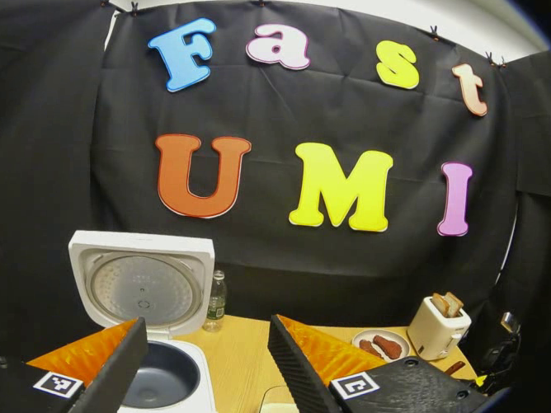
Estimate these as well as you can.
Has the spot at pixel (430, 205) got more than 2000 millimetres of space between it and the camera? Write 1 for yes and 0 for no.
0
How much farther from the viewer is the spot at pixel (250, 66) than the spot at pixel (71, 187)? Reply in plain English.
The spot at pixel (250, 66) is 107 millimetres farther back.
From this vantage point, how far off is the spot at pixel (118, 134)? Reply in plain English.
About 739 millimetres.
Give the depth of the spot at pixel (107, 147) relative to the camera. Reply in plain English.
Somewhere near 735 millimetres.
